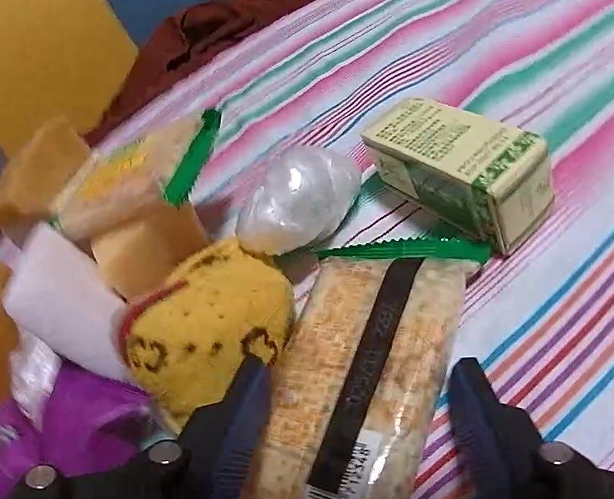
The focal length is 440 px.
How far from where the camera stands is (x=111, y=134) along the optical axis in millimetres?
424

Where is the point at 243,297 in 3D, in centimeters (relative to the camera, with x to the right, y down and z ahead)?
(-2.1, 1.5, 14.1)

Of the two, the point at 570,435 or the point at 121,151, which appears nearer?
the point at 570,435

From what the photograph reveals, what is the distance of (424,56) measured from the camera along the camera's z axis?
0.828 ft

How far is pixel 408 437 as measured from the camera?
10.9cm

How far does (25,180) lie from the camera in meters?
0.23

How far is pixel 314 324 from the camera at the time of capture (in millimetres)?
134

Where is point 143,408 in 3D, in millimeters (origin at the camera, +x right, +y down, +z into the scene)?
(-61, 57, 145)

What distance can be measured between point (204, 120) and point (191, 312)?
10.8 cm

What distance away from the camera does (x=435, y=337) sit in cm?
11.9

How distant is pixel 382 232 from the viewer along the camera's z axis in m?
0.18

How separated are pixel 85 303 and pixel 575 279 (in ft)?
0.58

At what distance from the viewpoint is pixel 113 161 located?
21.8 centimetres

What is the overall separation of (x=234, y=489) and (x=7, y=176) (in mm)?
261

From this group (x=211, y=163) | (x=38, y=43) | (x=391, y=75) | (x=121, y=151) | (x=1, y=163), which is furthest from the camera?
(x=1, y=163)

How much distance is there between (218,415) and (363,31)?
30.9cm

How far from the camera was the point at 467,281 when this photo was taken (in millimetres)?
144

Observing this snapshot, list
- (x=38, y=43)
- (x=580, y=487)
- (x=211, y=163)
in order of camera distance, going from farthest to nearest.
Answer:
(x=38, y=43) > (x=211, y=163) > (x=580, y=487)

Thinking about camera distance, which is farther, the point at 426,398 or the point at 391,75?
the point at 391,75

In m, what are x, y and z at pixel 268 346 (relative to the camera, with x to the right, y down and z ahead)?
(-0.013, 0.031, 0.138)

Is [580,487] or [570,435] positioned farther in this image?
[570,435]

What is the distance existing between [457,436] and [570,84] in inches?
7.07

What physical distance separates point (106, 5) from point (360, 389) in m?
0.95
